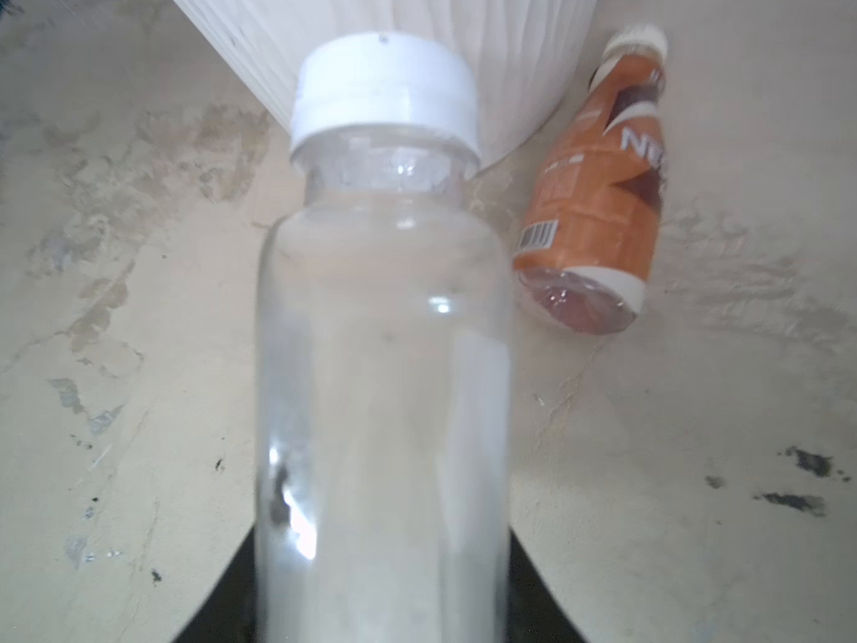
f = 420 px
Q1. After rotating the frame by 180°, which direction from the orange-labelled bottle at pixel x=591, y=222, left or right, would you look to find the white cap at pixel x=373, y=76?
A1. right

Q2. A crop window is centered on the white cap at pixel x=373, y=76. To re-center it on the orange-labelled bottle at pixel x=591, y=222, which way should it slide, right or left?
A2. right

Q3. If the photo were flipped upside down, which of the orange-labelled bottle at pixel x=591, y=222 or the white cap at pixel x=373, y=76 would end up nearer the bottom edge?
A3. the white cap

Q4. If you moved straight from the lens to each object at the same pace, which trip, to the orange-labelled bottle at pixel x=591, y=222 or the white cap at pixel x=373, y=76, would be slower?
A4. the orange-labelled bottle

